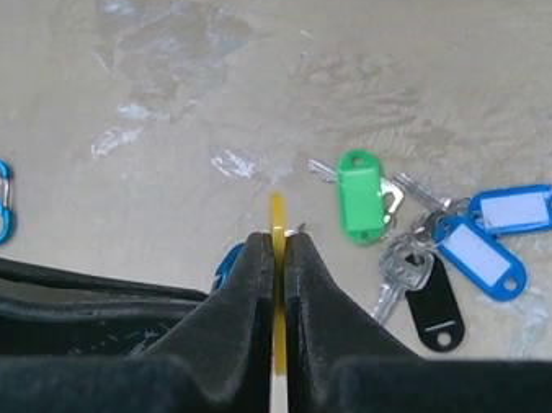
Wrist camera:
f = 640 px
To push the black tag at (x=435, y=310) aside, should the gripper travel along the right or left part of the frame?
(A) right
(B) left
(A)
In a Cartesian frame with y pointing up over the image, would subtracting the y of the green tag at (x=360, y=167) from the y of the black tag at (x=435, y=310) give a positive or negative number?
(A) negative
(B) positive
(A)
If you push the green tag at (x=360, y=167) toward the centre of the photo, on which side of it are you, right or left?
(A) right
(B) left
(A)
